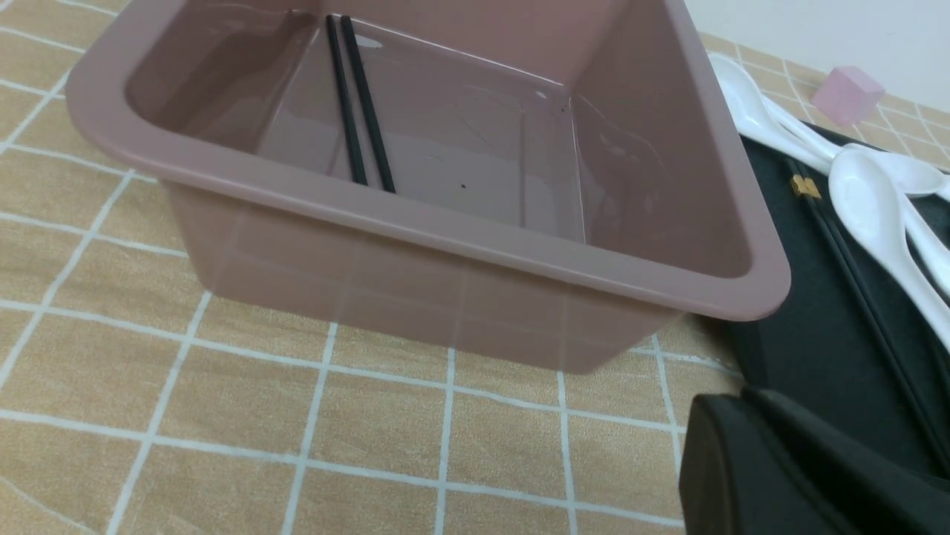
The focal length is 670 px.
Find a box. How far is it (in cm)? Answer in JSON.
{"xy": [445, 224], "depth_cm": 18.4}
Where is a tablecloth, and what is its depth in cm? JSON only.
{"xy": [245, 416], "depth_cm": 22.4}
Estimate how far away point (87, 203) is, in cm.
26.3
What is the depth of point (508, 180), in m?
0.360
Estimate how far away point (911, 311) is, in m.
0.387
